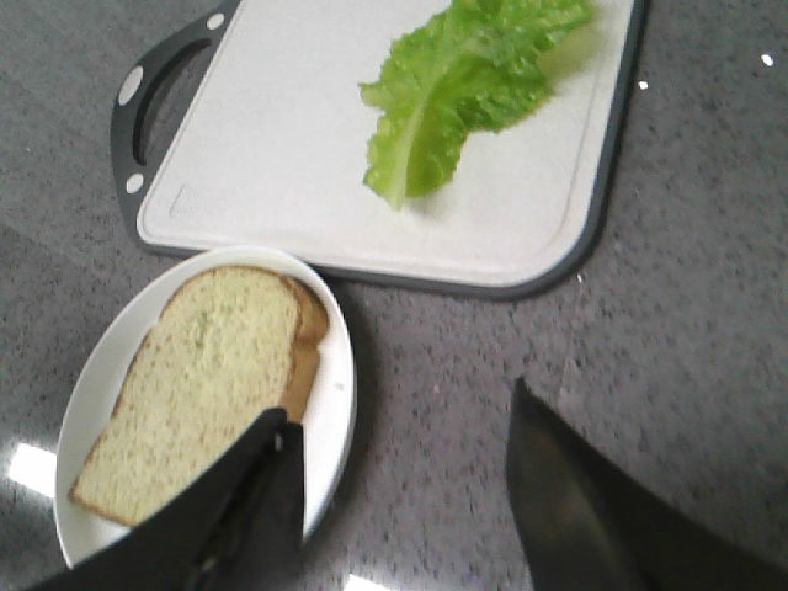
[request] Suppose someone nudged the bread at [228, 353] farther from the gripper. In the camera's view, would it shift left or right?
[reply] left
[request] Reading the photo row by row from the bottom, which of the bread at [228, 353] or the lettuce at [463, 74] would you reach first?
[reply] the bread
